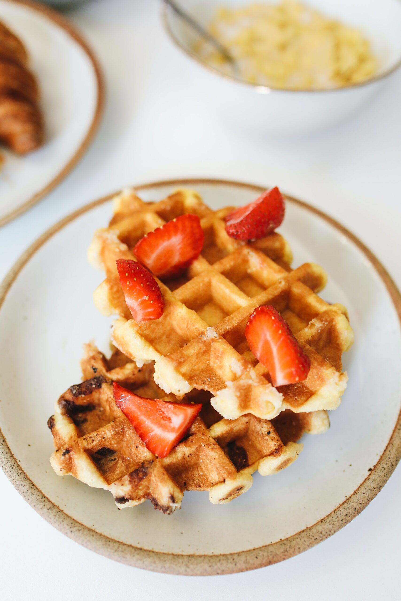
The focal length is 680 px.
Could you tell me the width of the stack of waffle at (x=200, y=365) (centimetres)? 15.1 cm
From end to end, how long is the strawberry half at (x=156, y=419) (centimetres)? 3.8 cm
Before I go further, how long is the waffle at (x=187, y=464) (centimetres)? 11.7 cm
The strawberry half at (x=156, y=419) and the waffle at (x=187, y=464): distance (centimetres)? 2.7 cm
